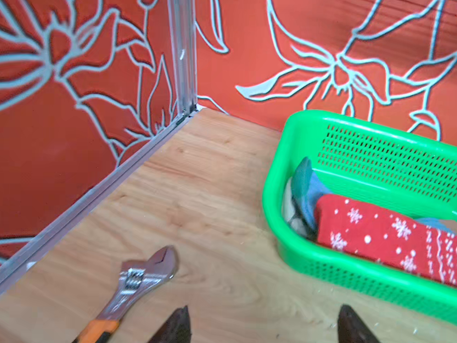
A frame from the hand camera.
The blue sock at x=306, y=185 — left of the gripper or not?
No.

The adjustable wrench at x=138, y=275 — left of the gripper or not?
Yes.

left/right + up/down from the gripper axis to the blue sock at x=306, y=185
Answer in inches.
Right: 2.2 in, down: 1.7 in.

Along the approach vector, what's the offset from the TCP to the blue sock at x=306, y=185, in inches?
7.6 in.

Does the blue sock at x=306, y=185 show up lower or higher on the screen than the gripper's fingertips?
Higher.

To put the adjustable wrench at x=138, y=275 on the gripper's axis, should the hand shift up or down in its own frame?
Down.

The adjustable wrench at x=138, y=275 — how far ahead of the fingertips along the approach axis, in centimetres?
12.0 cm.

